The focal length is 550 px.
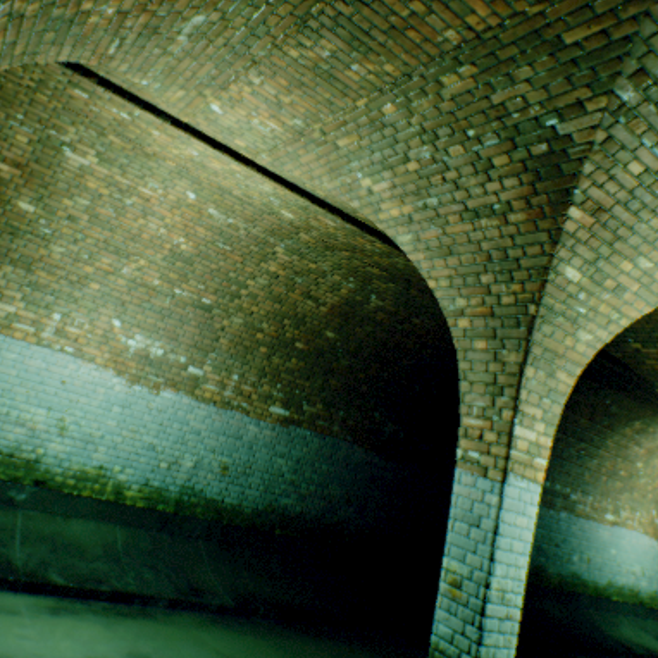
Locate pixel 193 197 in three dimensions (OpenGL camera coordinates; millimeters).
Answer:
(-1775, 1730, -6859)

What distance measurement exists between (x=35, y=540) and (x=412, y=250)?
5.42 metres

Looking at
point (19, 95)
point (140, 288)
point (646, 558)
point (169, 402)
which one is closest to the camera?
point (19, 95)

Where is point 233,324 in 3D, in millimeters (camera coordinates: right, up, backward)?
(-1509, 109, -8448)

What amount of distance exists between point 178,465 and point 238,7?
6.47m

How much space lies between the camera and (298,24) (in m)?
3.64

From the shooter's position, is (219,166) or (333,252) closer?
(219,166)

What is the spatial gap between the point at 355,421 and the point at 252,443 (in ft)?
6.78

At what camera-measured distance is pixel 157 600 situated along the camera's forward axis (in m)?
6.52

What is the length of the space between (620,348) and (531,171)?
5.11m

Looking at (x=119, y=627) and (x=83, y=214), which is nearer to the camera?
(x=119, y=627)

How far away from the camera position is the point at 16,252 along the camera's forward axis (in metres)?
6.63

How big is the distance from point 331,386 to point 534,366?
5.35 meters

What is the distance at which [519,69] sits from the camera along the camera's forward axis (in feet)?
11.6

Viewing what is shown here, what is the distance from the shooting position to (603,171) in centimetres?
387

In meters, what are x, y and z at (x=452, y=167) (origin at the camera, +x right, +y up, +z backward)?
(0.99, 1.34, -4.48)

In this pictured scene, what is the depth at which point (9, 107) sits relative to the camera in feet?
18.2

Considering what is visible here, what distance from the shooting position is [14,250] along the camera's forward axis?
21.7ft

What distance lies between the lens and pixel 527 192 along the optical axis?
4.18m

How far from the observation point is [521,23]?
3.25m

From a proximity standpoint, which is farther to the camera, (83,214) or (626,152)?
(83,214)

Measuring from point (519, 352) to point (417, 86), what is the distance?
223 cm

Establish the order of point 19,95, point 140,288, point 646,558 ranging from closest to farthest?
point 19,95
point 140,288
point 646,558
